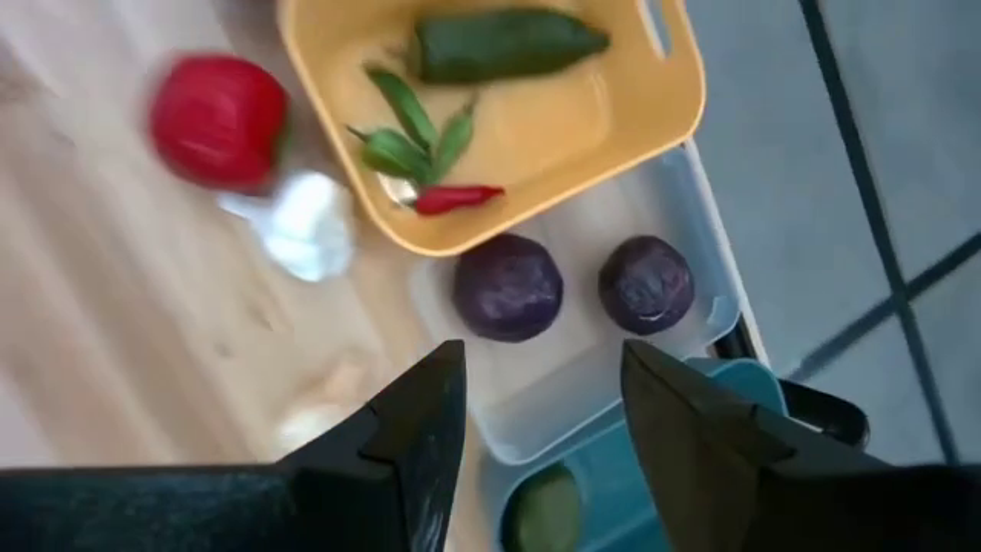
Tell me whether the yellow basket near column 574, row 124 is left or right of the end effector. right
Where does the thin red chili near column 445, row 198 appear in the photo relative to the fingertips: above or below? above
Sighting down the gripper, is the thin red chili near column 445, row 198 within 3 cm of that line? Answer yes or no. no
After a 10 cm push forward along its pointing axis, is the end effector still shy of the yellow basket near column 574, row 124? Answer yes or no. yes
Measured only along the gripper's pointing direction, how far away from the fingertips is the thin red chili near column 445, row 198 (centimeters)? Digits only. 20.9
